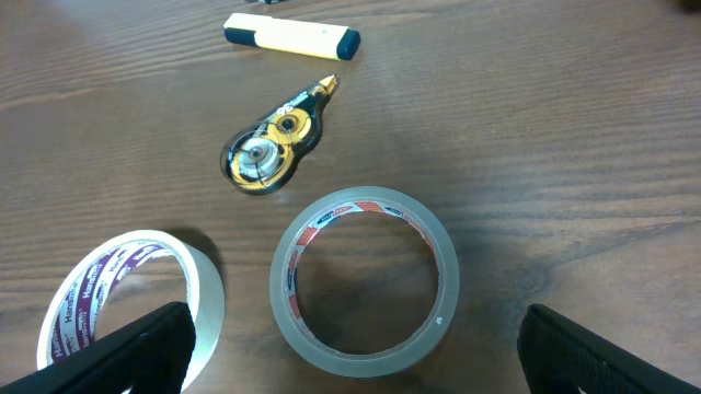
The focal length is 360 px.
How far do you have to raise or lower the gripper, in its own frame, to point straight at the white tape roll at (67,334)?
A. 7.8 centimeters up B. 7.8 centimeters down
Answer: B
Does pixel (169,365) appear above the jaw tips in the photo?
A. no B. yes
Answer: A
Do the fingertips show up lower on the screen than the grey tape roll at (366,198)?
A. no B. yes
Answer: B
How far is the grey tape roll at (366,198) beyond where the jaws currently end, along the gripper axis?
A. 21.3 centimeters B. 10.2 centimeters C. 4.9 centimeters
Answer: B
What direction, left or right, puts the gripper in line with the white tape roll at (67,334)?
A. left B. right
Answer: A
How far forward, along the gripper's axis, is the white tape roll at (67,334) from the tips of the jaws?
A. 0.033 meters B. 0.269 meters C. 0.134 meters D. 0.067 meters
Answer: D
